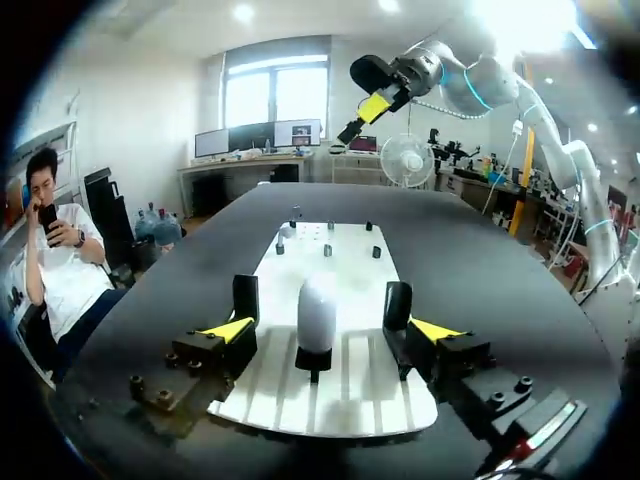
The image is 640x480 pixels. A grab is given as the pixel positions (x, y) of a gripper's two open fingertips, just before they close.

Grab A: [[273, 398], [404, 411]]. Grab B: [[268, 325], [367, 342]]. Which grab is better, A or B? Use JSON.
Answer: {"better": "B", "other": "misses"}

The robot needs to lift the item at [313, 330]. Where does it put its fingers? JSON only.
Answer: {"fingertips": [[280, 329], [354, 340]]}

